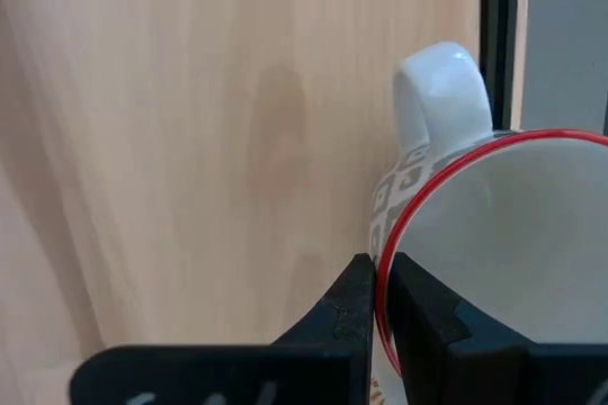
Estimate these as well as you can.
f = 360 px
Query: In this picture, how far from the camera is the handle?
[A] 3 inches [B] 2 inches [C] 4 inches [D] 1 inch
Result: C
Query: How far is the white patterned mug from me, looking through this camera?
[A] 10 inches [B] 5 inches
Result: B
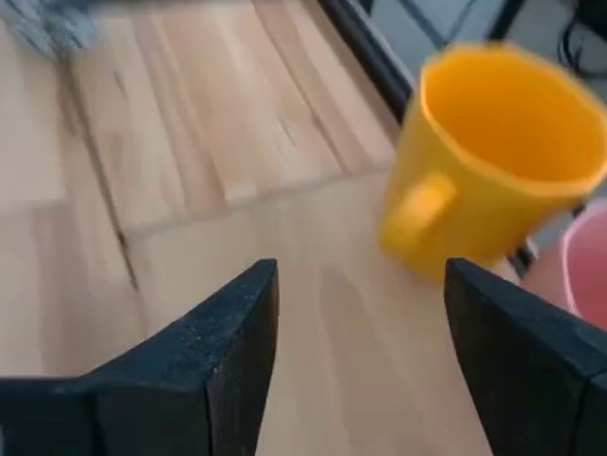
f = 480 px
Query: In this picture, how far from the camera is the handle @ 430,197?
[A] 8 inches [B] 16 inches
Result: A
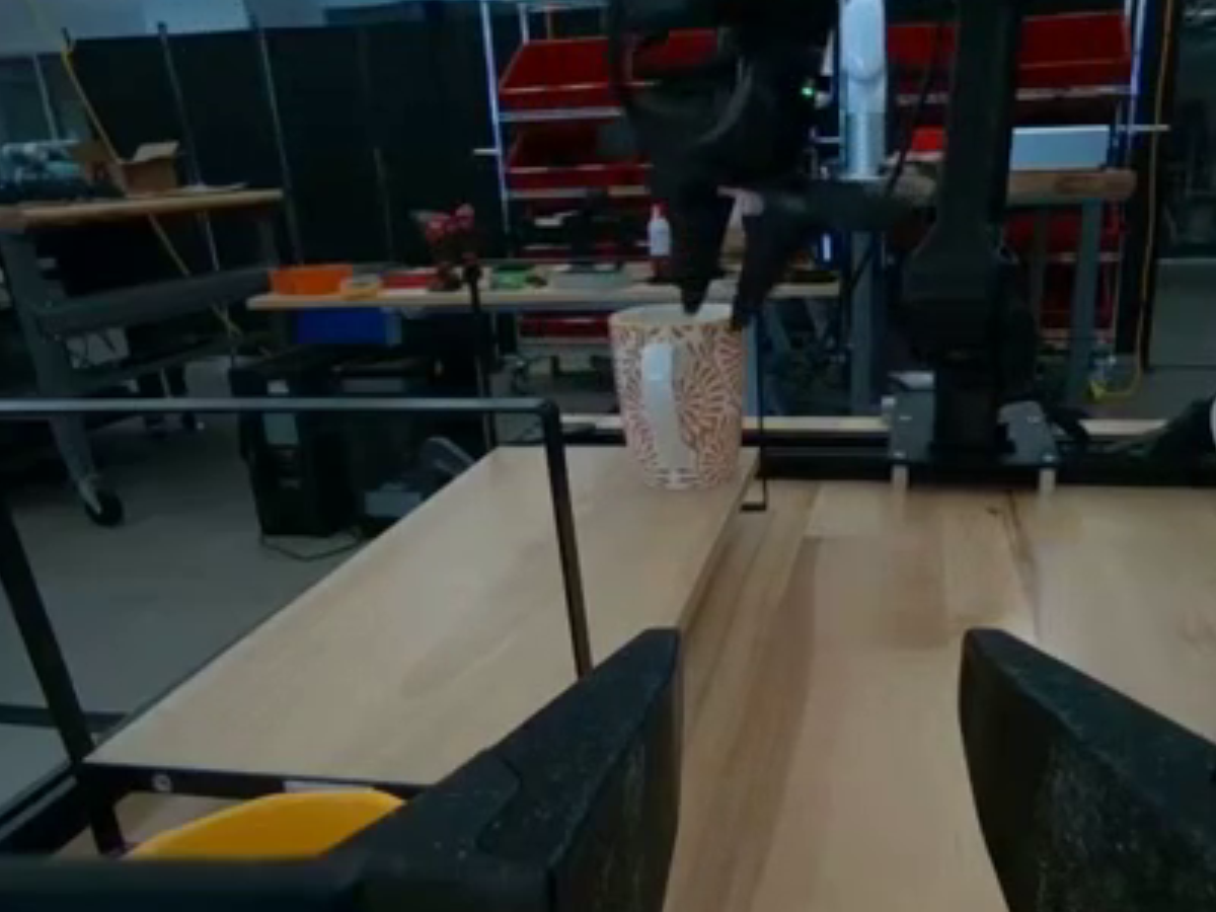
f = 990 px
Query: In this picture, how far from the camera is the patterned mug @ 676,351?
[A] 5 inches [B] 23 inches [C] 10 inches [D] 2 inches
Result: B
